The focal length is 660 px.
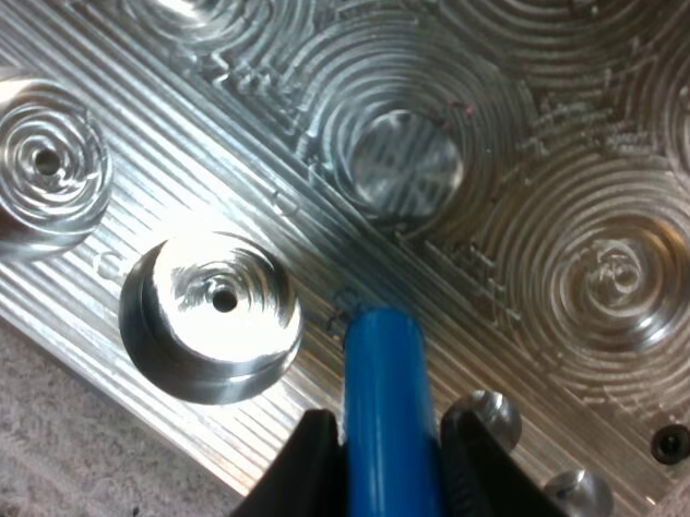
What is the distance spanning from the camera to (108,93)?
141 mm

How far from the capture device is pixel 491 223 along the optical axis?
14.7 cm

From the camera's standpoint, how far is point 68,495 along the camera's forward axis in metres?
0.223

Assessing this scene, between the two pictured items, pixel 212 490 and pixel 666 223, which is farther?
pixel 212 490

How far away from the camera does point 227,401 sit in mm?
156

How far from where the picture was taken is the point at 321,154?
14.4cm

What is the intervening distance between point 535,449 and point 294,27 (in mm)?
111

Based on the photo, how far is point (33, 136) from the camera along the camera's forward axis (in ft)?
0.472

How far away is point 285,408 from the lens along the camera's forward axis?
0.156 meters

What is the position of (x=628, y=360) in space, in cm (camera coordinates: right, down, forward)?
(6.6, 2.4, 15.4)

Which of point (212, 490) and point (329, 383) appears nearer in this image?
point (329, 383)

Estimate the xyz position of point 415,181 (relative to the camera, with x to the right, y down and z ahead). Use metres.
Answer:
(0.015, -0.017, 0.145)

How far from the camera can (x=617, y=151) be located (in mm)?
144

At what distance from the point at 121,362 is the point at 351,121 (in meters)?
0.076

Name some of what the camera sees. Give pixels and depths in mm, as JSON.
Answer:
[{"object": "blue cylinder", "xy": [388, 400], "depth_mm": 114}]

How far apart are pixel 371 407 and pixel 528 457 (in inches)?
2.54

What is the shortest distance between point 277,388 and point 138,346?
0.033 m
